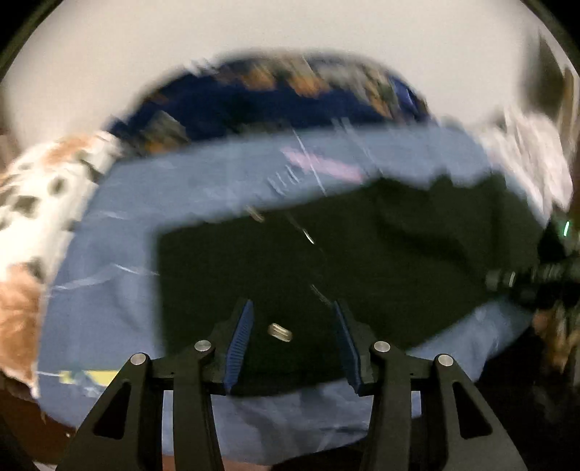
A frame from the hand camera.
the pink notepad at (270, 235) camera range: Pink notepad not found
